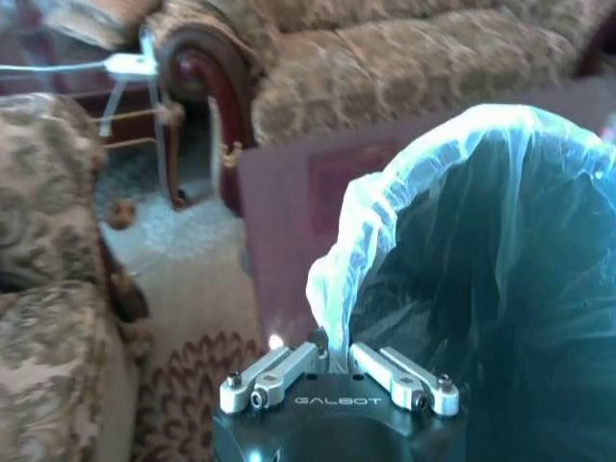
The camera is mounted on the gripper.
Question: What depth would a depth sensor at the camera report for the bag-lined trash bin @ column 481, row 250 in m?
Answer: 0.248 m

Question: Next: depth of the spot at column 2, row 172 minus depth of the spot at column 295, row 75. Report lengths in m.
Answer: -0.634 m

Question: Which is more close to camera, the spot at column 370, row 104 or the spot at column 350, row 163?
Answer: the spot at column 350, row 163

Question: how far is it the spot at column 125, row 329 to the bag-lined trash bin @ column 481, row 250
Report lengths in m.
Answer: 0.971 m

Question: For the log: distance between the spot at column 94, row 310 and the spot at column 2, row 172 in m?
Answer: 0.279 m

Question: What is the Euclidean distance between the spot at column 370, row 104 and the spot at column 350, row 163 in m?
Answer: 0.568 m

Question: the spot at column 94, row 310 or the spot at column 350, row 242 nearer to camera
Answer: the spot at column 350, row 242

